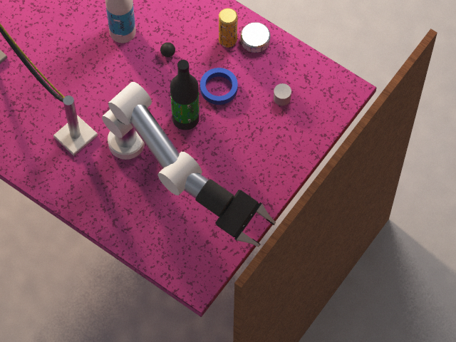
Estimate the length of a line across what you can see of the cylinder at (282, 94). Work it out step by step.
Real span ≈ 6.0 cm
Edge pixels: (282, 83), (282, 105)
Span in pixels = 105 - 83 = 22 px
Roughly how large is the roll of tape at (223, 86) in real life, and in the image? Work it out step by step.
Real span ≈ 10.4 cm
Edge pixels: (200, 86), (237, 86)
Span in pixels = 237 - 200 = 37 px
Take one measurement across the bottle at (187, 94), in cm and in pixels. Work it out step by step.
Real span ≈ 7.4 cm
Edge pixels: (170, 95), (198, 94)
Span in pixels = sqrt((198 - 170)^2 + (95 - 94)^2) = 28 px
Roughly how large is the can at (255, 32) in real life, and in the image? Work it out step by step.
Real span ≈ 8.9 cm
Edge pixels: (255, 22), (255, 52)
Span in pixels = 52 - 22 = 30 px
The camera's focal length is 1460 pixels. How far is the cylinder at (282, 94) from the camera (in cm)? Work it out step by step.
Distance from the camera = focal length * real span / span in pixels = 1460 * 6.0 / 22 = 398.2 cm
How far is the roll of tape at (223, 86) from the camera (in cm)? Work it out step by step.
Distance from the camera = focal length * real span / span in pixels = 1460 * 10.4 / 37 = 410.4 cm
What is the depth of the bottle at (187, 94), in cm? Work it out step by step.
Distance from the camera = focal length * real span / span in pixels = 1460 * 7.4 / 28 = 385.9 cm
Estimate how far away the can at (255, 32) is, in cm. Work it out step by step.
Distance from the camera = focal length * real span / span in pixels = 1460 * 8.9 / 30 = 433.1 cm
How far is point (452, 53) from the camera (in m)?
5.056
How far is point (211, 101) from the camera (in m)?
4.081
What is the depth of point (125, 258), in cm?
388.7
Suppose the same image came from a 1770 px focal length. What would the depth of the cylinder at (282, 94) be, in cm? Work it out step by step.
Distance from the camera = focal length * real span / span in pixels = 1770 * 6.0 / 22 = 482.7 cm
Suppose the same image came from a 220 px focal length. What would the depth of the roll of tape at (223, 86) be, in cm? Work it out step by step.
Distance from the camera = focal length * real span / span in pixels = 220 * 10.4 / 37 = 61.8 cm
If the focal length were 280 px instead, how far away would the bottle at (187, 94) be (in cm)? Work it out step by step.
Distance from the camera = focal length * real span / span in pixels = 280 * 7.4 / 28 = 74.0 cm
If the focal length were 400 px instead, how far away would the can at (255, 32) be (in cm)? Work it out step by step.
Distance from the camera = focal length * real span / span in pixels = 400 * 8.9 / 30 = 118.7 cm
